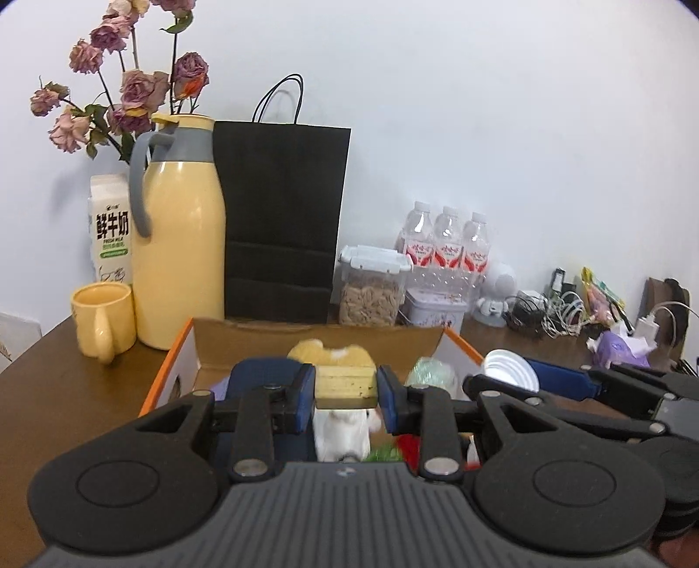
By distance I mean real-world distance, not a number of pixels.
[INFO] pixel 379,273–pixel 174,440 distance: 18.5 in
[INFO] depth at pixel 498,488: 1.9 in
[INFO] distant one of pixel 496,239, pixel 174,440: Pixel 496,239
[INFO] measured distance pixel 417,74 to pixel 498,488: 27.1 in
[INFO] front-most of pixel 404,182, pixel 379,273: Pixel 379,273
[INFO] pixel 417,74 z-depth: 21.1 in
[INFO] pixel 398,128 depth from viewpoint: 22.6 in
